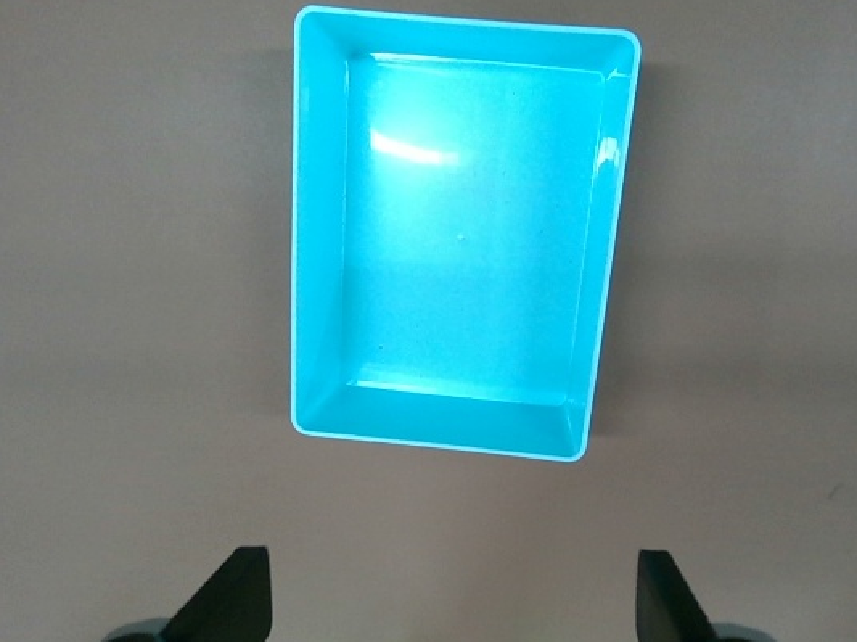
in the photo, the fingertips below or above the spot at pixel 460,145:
below
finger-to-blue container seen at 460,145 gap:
44.6 cm
